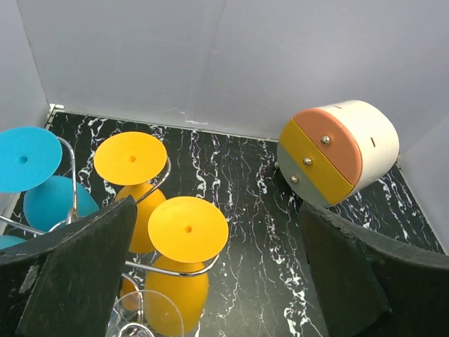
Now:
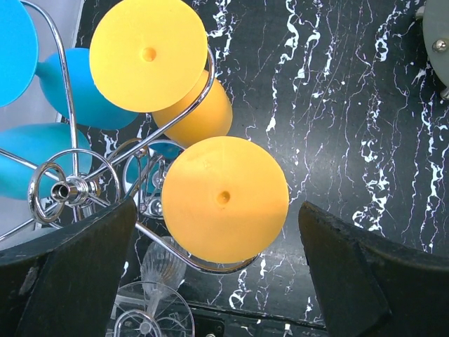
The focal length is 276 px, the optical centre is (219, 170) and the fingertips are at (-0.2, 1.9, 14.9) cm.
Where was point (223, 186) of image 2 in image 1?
[186, 223]
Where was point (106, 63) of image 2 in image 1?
[105, 163]
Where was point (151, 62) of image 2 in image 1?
[132, 162]
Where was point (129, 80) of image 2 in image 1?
[120, 170]
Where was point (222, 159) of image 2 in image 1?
[183, 209]
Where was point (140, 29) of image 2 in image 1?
[127, 148]
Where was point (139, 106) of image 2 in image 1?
[122, 181]
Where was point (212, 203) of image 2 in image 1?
[181, 233]
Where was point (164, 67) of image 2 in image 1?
[139, 165]
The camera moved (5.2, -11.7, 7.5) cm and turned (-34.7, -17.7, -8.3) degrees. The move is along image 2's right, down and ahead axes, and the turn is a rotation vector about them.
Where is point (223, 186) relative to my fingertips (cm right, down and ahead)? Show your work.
Same point in image 1: (186, 223)
Lens distortion: small
Corrected for the turn = (186, 223) rotated by (34.7, 17.7, 8.3) degrees = (281, 48)
Parallax in y = 48 - 186 = -138 px
Pixels from centre = 48 - 170 = -122 px
Depth = (focal length * move down - pixels from centre * move ahead) / parallax = (276 * (-11.7) - (-122) * 7.5) / (-138) = (-3229.2 - (-915)) / (-138) = -2314.2 / (-138) = 16.8 cm
Right of the camera = (x - centre x) * depth / focal length = (223 - 219) * 16.8 / 276 = 0.2 cm
Down from the camera = (y - centre y) * depth / focal length = (186 - 170) * 16.8 / 276 = 1.0 cm
Offset = (right, down, depth) - fingertips = (0.2, 1.0, 16.8) - (-0.2, 1.9, 14.9) = (0.4, -0.9, 1.9) cm
Between the fingers? no
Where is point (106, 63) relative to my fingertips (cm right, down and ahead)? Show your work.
Same point in image 1: (105, 163)
Lens distortion: small
Corrected for the turn = (105, 163) rotated by (34.7, 17.7, 8.3) degrees = (199, -38)
Parallax in y = -38 - 63 = -101 px
Pixels from centre = -38 - 170 = -208 px
Depth = (focal length * move down - pixels from centre * move ahead) / parallax = (276 * (-11.7) - (-208) * 7.5) / (-101) = (-3229.2 - (-1560)) / (-101) = -1669.2 / (-101) = 16.5 cm
Right of the camera = (x - centre x) * depth / focal length = (106 - 219) * 16.5 / 276 = -6.8 cm
Down from the camera = (y - centre y) * depth / focal length = (63 - 170) * 16.5 / 276 = -6.4 cm
Offset = (right, down, depth) - fingertips = (-6.8, -6.4, 16.5) - (-0.2, 1.9, 14.9) = (-6.6, -8.3, 1.6) cm
Between the fingers? no
